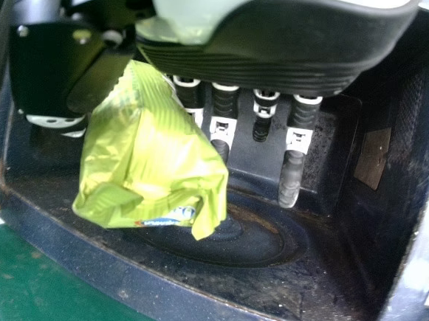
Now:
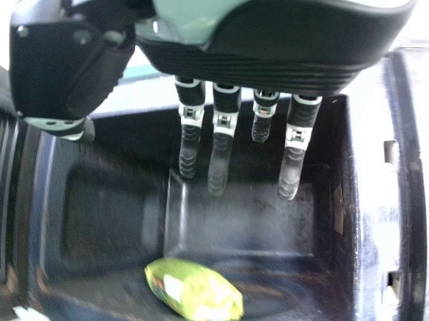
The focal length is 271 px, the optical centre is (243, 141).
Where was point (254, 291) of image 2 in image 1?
[247, 220]
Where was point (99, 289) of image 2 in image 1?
[69, 193]
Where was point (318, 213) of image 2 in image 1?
[335, 149]
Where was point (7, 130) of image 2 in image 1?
out of view
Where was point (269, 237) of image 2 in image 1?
[274, 161]
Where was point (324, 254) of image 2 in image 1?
[329, 195]
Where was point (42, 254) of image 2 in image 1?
[6, 142]
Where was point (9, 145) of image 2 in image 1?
out of view
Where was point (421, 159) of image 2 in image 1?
out of view
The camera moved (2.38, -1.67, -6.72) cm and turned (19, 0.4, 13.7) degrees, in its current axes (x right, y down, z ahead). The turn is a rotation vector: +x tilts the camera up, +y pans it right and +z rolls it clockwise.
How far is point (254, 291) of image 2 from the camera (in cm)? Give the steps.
Match in image 1: (247, 220)
Lens distortion: too large to triangulate
Depth by eye ≈ 32.7 cm
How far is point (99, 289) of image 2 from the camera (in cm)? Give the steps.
Match in image 1: (69, 193)
Lens distortion: too large to triangulate
Depth by eye ≈ 24.2 cm
